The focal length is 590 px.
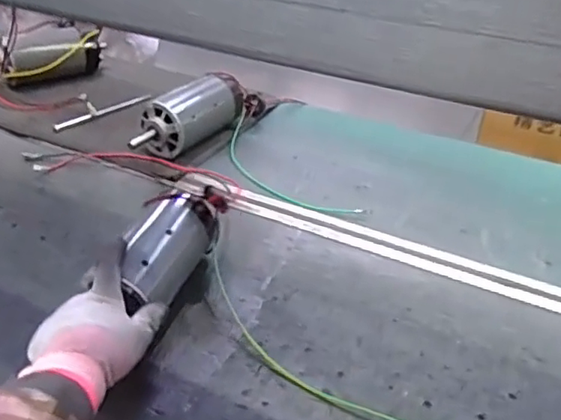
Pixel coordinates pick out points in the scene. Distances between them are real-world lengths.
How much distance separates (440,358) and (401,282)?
10.3 centimetres

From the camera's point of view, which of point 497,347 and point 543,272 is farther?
point 543,272

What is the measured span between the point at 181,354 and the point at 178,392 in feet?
0.149

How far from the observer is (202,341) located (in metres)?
0.558

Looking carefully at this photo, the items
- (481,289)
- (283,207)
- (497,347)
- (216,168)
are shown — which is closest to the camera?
(497,347)

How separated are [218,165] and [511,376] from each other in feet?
1.515

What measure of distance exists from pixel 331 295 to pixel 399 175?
26.8 centimetres

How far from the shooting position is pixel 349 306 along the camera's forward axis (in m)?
0.605

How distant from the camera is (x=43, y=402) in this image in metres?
0.325

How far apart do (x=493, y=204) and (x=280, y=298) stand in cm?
32.1

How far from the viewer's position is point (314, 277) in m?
0.641

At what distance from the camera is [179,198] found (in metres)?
0.650

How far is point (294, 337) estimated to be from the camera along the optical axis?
57.1cm

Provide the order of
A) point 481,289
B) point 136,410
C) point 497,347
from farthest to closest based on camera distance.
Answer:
1. point 481,289
2. point 497,347
3. point 136,410

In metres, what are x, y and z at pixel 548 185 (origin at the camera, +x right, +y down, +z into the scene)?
(0.345, -0.031, 0.789)

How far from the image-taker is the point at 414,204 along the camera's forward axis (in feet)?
2.492

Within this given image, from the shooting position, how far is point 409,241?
69.3 cm

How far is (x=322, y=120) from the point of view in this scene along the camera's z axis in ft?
3.169

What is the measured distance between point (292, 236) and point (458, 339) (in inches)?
8.67

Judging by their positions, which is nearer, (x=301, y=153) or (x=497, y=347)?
(x=497, y=347)

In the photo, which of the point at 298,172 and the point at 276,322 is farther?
the point at 298,172

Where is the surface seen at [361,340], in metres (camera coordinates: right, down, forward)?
(0.078, 0.126, 0.568)

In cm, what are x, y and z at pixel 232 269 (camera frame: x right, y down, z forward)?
(-5.2, 6.4, 63.3)
